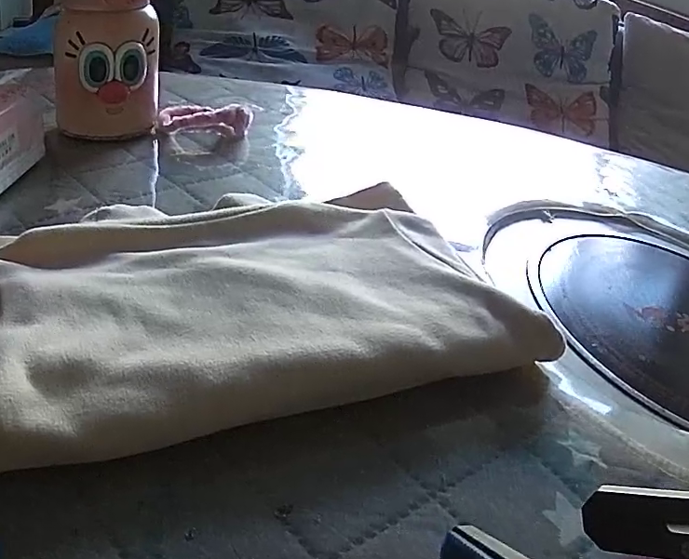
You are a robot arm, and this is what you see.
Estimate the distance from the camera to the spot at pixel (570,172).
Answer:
It's roughly 61.9 centimetres from the lens.
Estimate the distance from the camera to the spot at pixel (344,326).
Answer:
It's roughly 28.6 centimetres from the lens.
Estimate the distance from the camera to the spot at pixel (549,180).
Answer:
It's roughly 58.0 centimetres from the lens.
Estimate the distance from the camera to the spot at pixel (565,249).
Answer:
It's roughly 46.7 centimetres from the lens.
